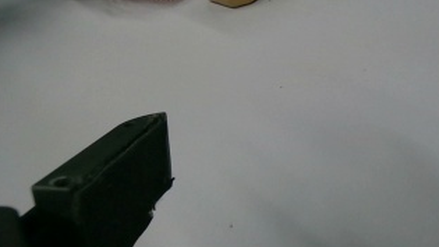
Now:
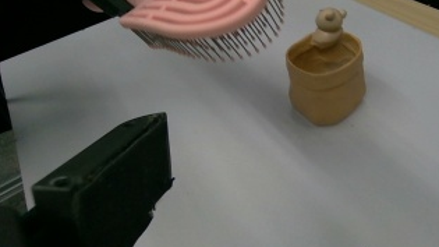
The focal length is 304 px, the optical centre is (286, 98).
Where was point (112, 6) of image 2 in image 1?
moved
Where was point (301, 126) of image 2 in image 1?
[216, 13]
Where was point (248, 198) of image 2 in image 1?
[159, 78]
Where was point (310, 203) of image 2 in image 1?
[225, 65]
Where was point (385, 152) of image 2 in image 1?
[303, 12]
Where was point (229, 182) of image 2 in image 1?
[138, 71]
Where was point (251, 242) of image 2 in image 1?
[161, 110]
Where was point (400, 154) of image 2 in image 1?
[318, 9]
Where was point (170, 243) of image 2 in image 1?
[71, 134]
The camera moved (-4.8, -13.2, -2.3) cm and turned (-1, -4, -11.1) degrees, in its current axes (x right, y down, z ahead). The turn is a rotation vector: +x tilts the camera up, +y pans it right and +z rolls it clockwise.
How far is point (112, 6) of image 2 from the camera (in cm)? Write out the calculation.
Match in image 1: it moved, so can't triangulate
Depth: about 22.3 cm
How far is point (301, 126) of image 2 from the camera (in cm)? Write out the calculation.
Match in image 1: (216, 13)
Lens distortion: small
Without the rotation = (216, 13) rotated by (1, 4, 11.1) degrees = (256, -2)
Disparity in y = -2 - 126 = -128 px
Pixels from centre = -2 - 98 = -100 px
Depth = (focal length * move down - pixels from centre * move ahead) / disparity = (304 * (-13.2) - (-100) * (-2.3)) / (-128) = (-4012.8 - 230) / (-128) = -4242.8 / (-128) = 33.1 cm
